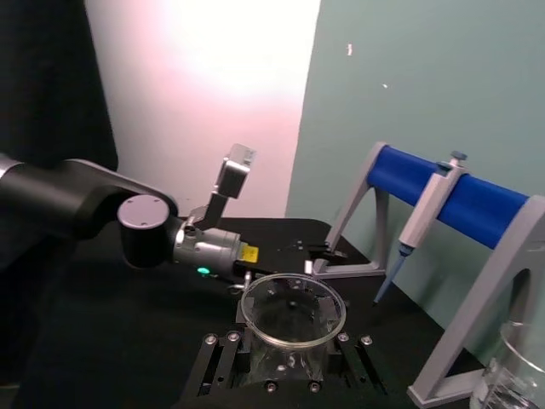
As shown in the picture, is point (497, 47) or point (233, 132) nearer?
point (497, 47)

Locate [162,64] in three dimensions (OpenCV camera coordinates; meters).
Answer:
(-0.307, -0.399, 0.946)

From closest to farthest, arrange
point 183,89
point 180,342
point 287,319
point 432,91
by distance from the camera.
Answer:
point 287,319
point 180,342
point 432,91
point 183,89

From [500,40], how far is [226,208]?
0.880 m

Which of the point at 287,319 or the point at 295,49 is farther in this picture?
the point at 295,49

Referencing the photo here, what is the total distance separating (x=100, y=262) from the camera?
0.592 metres

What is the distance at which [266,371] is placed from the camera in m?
0.145

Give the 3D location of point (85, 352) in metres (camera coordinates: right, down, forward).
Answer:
(-0.226, 0.180, 0.406)

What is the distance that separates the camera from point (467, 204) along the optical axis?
0.417 m

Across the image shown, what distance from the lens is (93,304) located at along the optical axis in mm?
488

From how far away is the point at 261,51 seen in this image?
3.290ft

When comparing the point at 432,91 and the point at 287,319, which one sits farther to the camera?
the point at 432,91

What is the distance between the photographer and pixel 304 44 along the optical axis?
1.027 metres

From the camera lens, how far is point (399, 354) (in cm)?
48.6

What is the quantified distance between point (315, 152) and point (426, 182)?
0.564 metres

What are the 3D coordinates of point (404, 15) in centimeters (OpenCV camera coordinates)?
(27.0, -38.2, 67.1)

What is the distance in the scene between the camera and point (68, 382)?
0.365 m

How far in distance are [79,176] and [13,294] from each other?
59.1cm

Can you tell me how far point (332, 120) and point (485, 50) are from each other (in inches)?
17.86

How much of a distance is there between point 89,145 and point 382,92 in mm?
649

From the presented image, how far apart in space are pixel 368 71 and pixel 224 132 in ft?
1.572

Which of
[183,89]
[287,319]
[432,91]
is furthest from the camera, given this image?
[183,89]

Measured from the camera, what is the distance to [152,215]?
39.9 centimetres
